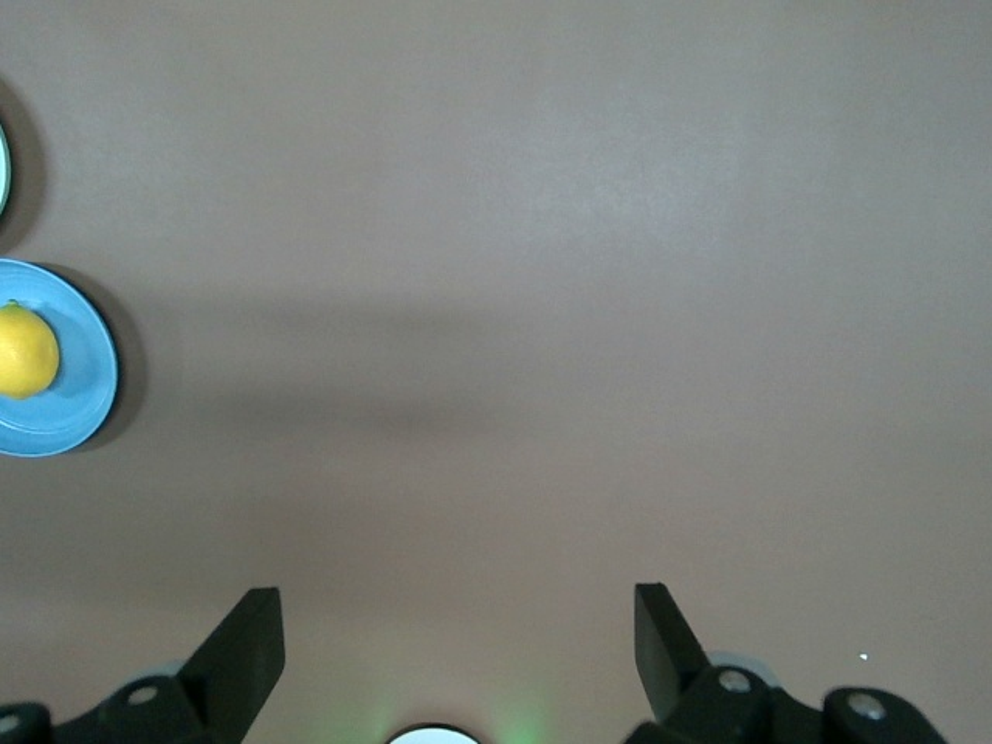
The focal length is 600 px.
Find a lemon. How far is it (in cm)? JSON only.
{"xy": [24, 351], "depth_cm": 55.0}
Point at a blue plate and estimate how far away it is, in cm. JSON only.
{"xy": [86, 388], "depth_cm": 60.4}
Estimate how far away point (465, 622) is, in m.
0.656
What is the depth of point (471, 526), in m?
0.631
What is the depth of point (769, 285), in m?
0.568
